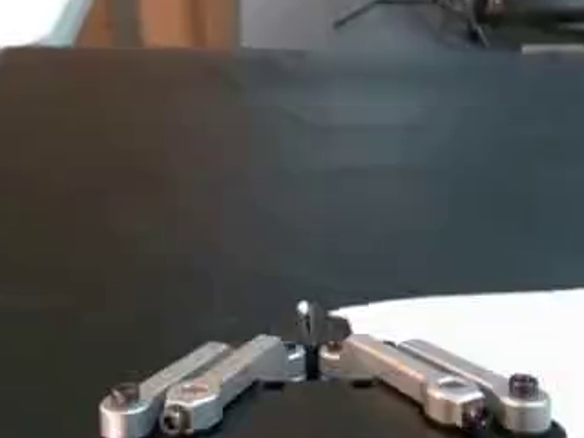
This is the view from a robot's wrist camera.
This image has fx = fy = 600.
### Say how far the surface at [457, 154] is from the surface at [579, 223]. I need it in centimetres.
7.0

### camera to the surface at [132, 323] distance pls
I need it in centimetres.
23.2

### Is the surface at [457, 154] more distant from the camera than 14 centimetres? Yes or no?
Yes

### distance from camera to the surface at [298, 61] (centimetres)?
38.7

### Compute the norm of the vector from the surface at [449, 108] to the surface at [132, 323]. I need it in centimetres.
22.3

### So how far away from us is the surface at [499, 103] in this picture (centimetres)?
36.1

